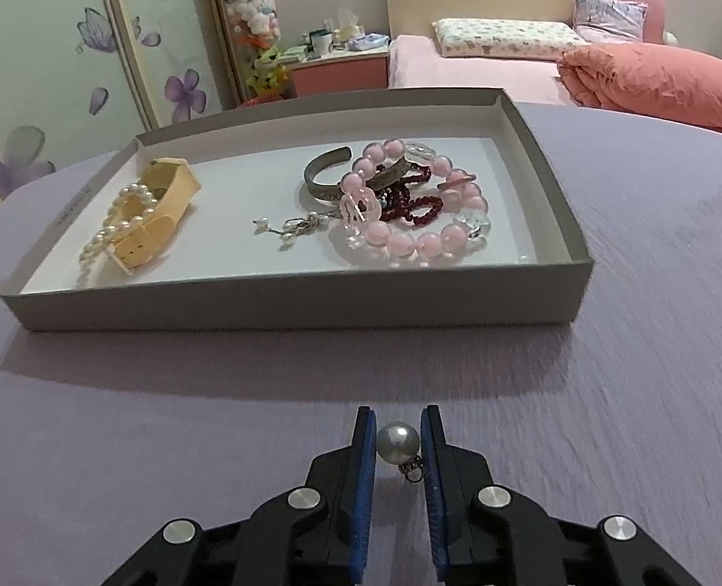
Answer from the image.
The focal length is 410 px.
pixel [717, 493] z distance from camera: 0.09m
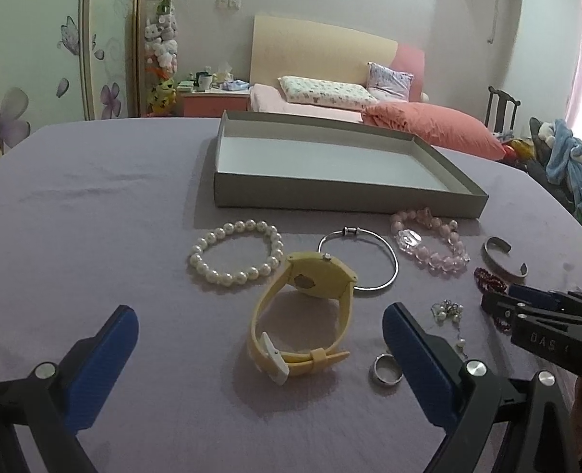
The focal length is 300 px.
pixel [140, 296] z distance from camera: 0.17m
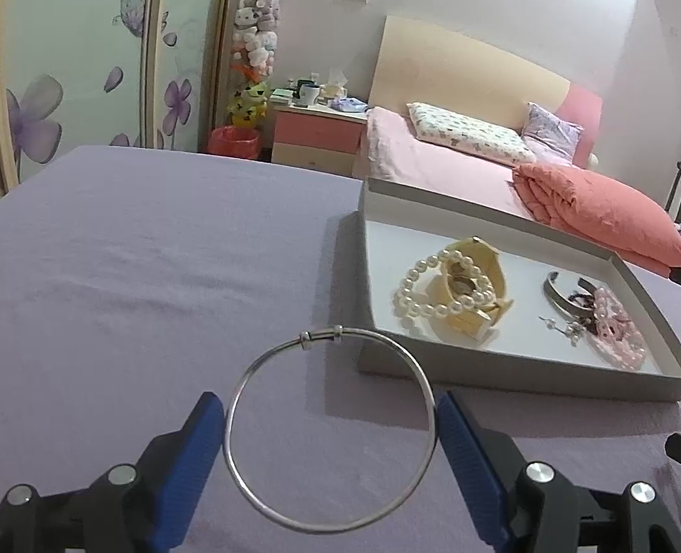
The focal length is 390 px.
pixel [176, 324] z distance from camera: 0.21m
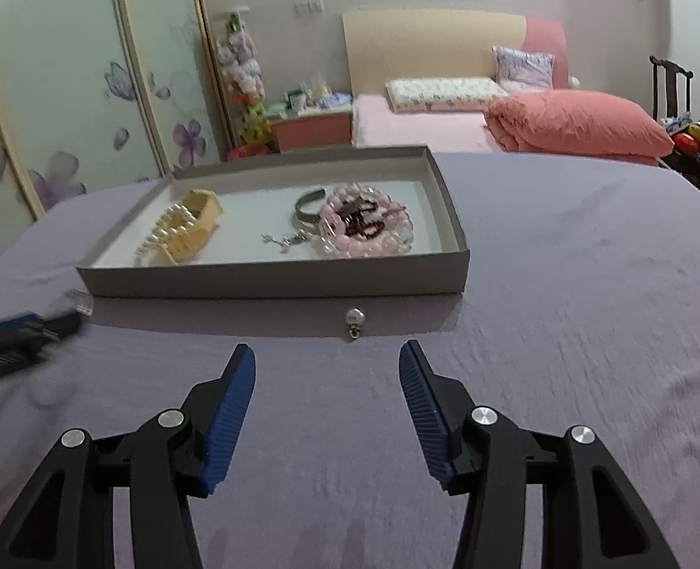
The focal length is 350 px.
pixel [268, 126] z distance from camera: 1.90m
